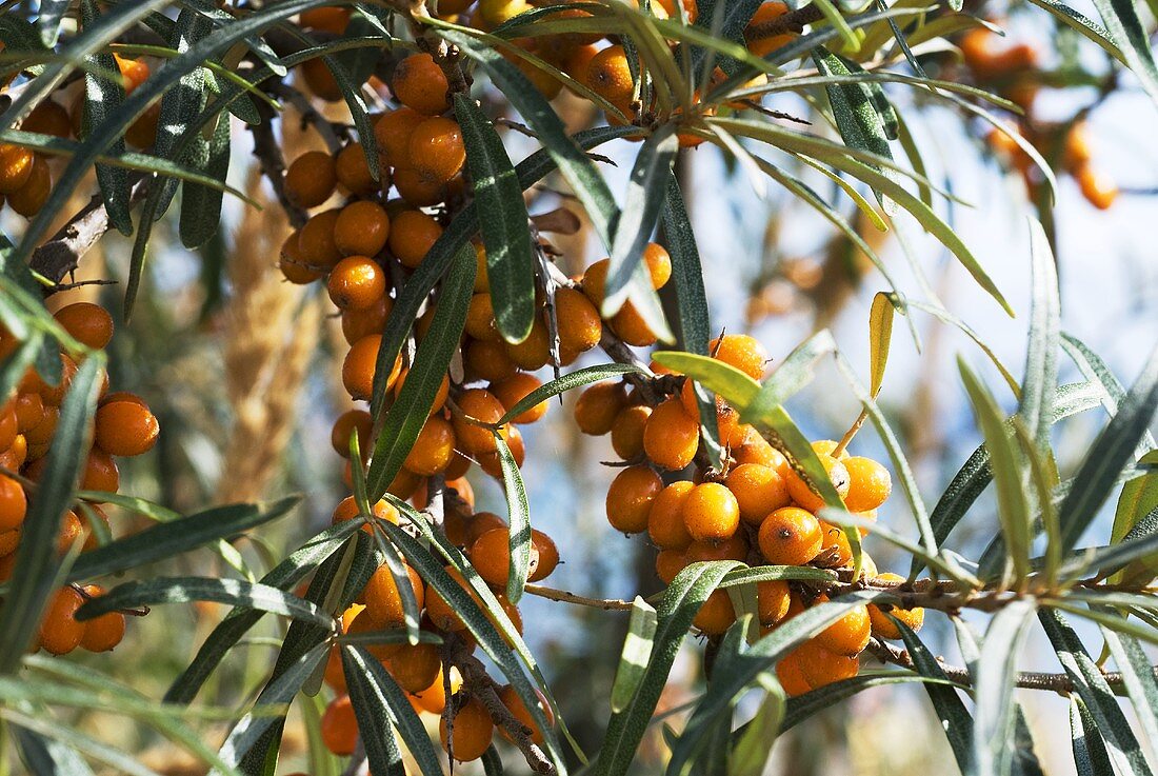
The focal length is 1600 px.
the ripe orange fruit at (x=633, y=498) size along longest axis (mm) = 10
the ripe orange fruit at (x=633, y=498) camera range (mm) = 236
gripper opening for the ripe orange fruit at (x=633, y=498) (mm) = 7
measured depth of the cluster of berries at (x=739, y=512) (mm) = 225
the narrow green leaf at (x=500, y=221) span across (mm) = 6
